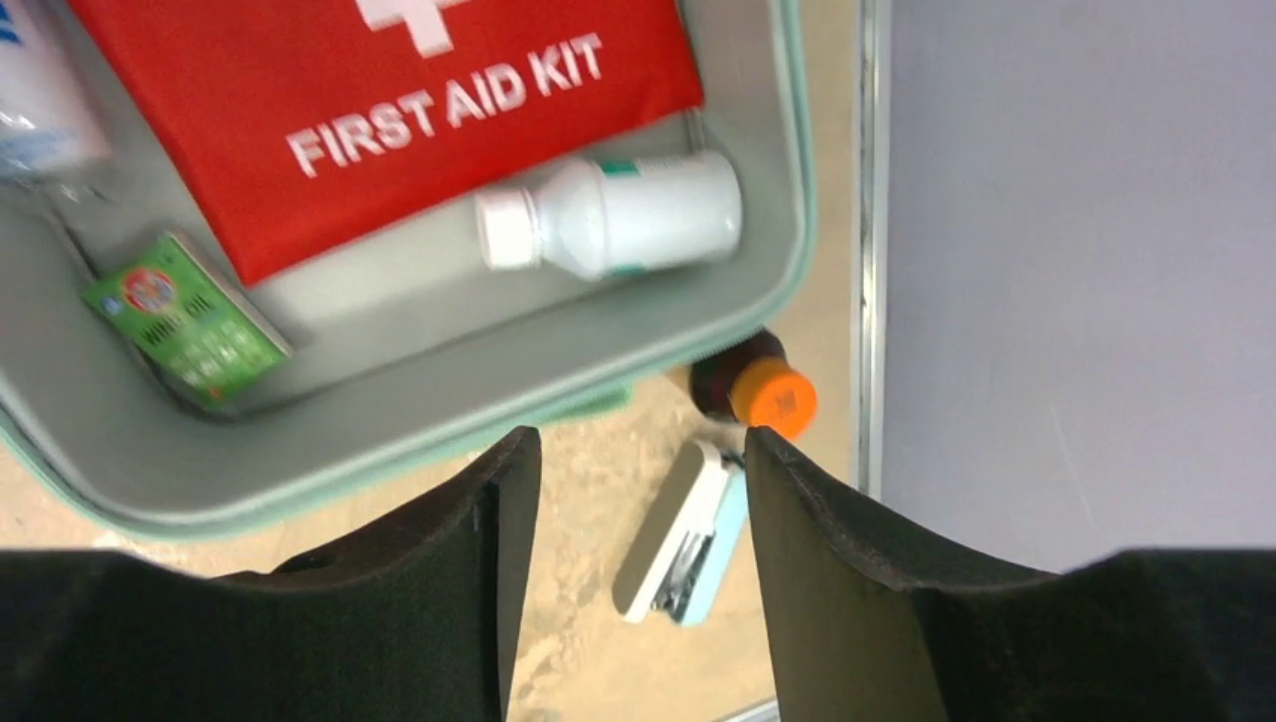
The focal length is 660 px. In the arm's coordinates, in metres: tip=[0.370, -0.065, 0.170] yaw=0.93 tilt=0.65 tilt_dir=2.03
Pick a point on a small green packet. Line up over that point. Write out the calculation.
Small green packet: pixel (166, 300)
Where the gripper would land: (532, 301)
Gap right in the image ~ -0.129 m
Gap up in the image ~ 0.015 m
Image right, in the arm's axes = (cos(yaw), sin(yaw)) = (cos(0.93), sin(0.93)) = (0.598, 0.802)
Image up, in the arm's axes = (-sin(yaw), cos(yaw)) = (-0.802, 0.598)
Move = gap right * image right + gap up * image up = -0.129 * (0.598, 0.802) + 0.015 * (-0.802, 0.598) = (-0.089, -0.094) m
New position = tip + move = (0.370, -0.065) + (-0.089, -0.094) = (0.281, -0.159) m
Distance to move = sqrt((-0.089)**2 + (-0.094)**2) = 0.129 m
Lined up to begin with (within 0.02 m)? 0.129 >= 0.02, so no
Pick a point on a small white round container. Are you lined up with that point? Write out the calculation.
Small white round container: pixel (631, 217)
Where the gripper would land: (532, 301)
Gap right in the image ~ 0.032 m
Gap up in the image ~ 0.039 m
Image right, in the arm's axes = (cos(yaw), sin(yaw)) = (cos(0.93), sin(0.93)) = (0.598, 0.802)
Image up, in the arm's axes = (-sin(yaw), cos(yaw)) = (-0.802, 0.598)
Move = gap right * image right + gap up * image up = 0.032 * (0.598, 0.802) + 0.039 * (-0.802, 0.598) = (-0.012, 0.049) m
New position = tip + move = (0.370, -0.065) + (-0.012, 0.049) = (0.358, -0.016) m
Distance to move = sqrt((-0.012)**2 + 0.049**2) = 0.050 m
Lined up (within 0.02 m)? 0.050 >= 0.02, so no
